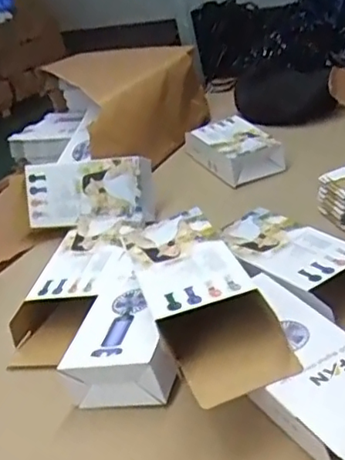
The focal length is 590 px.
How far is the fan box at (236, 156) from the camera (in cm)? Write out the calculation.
Edges: (186, 135), (286, 167)
Real size ≈ 18.9 cm
Size in the image = √((286 − 186)² + (167 − 135)²) = 105 px
Distance = focal length × real size / size in the image = 590 × 18.9 / 105 = 106.2 cm
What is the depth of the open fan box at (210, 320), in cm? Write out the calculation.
Edges: (162, 220), (248, 393)
Real size ≈ 18.9 cm
Size in the image = √((248 − 162)² + (393 − 220)²) = 193 px
Distance = focal length × real size / size in the image = 590 × 18.9 / 193 = 57.8 cm
